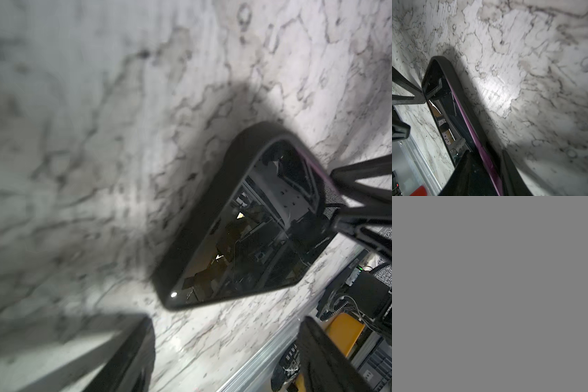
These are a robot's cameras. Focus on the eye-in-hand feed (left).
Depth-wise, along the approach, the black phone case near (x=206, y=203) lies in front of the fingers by 0.012 m.
